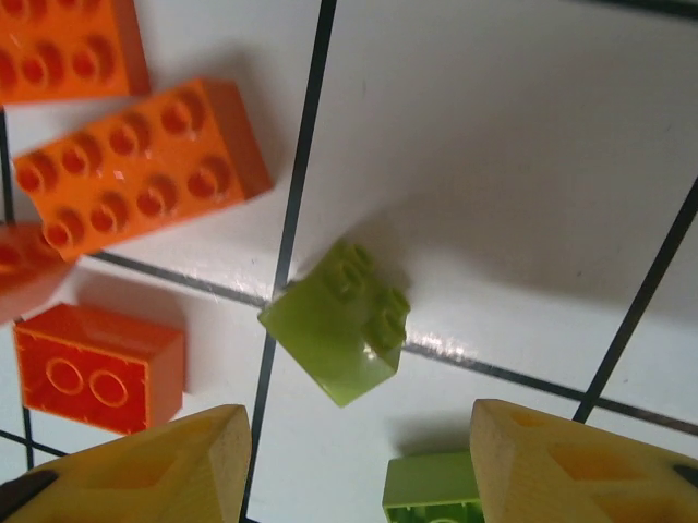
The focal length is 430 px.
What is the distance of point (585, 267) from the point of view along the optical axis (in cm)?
11.5

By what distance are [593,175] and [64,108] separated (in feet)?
0.498

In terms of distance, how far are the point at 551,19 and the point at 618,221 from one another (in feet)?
0.171

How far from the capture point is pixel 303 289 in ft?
0.328

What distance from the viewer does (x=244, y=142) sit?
0.115 m

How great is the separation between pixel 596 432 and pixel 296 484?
122 mm

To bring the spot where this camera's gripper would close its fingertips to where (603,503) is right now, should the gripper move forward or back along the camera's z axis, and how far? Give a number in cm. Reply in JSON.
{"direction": "back", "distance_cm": 3.8}

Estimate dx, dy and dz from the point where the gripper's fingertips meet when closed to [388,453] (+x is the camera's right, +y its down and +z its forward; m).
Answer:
(0.012, 0.031, 0.056)

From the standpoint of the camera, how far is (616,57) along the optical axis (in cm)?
9.8

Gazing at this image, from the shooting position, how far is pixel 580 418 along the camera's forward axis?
13.0 centimetres

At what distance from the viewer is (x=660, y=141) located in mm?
102

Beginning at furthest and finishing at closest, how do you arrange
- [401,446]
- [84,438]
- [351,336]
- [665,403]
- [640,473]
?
1. [84,438]
2. [401,446]
3. [665,403]
4. [351,336]
5. [640,473]

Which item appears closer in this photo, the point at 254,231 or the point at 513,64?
the point at 513,64

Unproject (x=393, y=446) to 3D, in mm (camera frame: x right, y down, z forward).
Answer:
(15, 62, 148)

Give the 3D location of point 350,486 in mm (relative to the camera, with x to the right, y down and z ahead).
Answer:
(1, 81, 158)

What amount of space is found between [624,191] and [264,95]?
9.7 cm

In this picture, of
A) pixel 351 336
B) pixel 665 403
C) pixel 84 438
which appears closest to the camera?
pixel 351 336

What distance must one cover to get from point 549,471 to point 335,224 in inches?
3.26

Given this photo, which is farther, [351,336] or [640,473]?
[351,336]

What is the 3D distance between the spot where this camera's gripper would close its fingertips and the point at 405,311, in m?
0.037

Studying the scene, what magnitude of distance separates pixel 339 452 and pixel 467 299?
74 mm

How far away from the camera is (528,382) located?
130 millimetres

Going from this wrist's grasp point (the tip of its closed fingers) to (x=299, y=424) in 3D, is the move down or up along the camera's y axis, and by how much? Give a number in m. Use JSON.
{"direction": "down", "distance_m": 0.022}

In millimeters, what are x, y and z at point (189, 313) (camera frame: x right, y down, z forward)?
(-54, 16, 146)

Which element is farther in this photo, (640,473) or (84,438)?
(84,438)

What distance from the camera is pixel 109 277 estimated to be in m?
0.148

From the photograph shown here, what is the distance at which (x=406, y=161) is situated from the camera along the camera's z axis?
11.5cm
